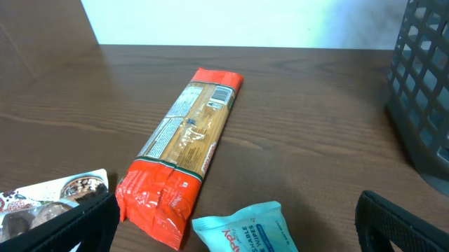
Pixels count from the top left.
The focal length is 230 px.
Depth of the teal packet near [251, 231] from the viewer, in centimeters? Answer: Around 18.2 centimetres
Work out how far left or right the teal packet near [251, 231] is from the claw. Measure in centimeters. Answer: Right by 2.1 centimetres
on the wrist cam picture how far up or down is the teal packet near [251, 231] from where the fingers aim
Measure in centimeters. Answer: Down by 8.3 centimetres
